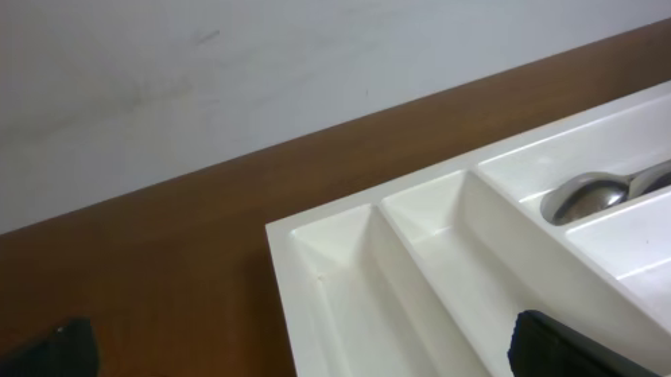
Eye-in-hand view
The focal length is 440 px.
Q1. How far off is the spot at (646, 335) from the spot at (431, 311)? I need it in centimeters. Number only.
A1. 11.9

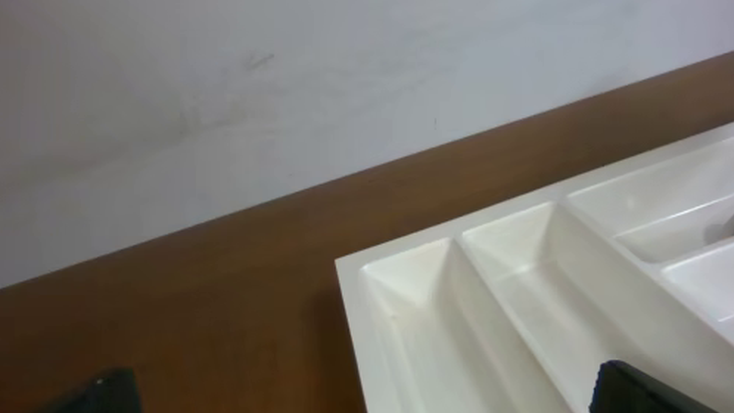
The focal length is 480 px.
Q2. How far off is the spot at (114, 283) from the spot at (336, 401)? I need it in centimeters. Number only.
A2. 36.0

